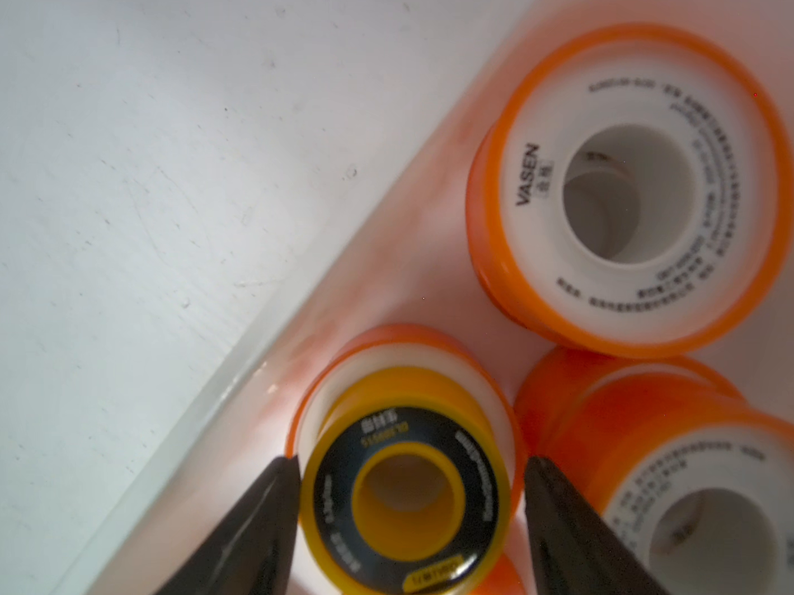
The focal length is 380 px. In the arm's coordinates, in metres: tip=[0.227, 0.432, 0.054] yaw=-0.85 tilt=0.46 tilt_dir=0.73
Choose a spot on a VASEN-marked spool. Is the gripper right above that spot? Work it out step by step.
VASEN-marked spool: at (533, 174)
Spot straight below the gripper: (407, 414)
Error right in the image ≈ 0.028 m
Error up in the image ≈ 0.070 m
Image right, in the arm's axes = (cos(yaw), sin(yaw)) = (cos(-0.85), sin(-0.85)) = (0.660, -0.751)
Image up, in the arm's axes = (-sin(yaw), cos(yaw)) = (0.751, 0.660)
Move = error right * image right + error up * image up = 0.028 * (0.660, -0.751) + 0.070 * (0.751, 0.660) = (0.071, 0.025) m
Goal = tip + move = (0.227, 0.432) + (0.071, 0.025) = (0.298, 0.457) m
Distance to move = sqrt(0.071^2 + 0.025^2) = 0.075 m
Lined up (within 0.02 m)? 0.075 >= 0.02, so no
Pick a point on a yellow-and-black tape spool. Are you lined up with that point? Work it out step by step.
Yellow-and-black tape spool: at (406, 425)
Spot straight below the gripper: (407, 414)
Error right in the image ≈ 0.000 m
Error up in the image ≈ 0.018 m, ignoring height (the point only appears below the landing spot because of the viewpoint)
Image right, in the arm's axes = (cos(yaw), sin(yaw)) = (cos(-0.85), sin(-0.85)) = (0.660, -0.751)
Image up, in the arm's axes = (-sin(yaw), cos(yaw)) = (0.751, 0.660)
Move = error right * image right + error up * image up = 0.000 * (0.660, -0.751) + 0.018 * (0.751, 0.660) = (0.014, 0.012) m
Goal = tip + move = (0.227, 0.432) + (0.014, 0.012) = (0.241, 0.444) m
Distance to move = sqrt(0.014^2 + 0.012^2) = 0.018 m
Lined up (within 0.02 m)? 0.018 < 0.02, so yes
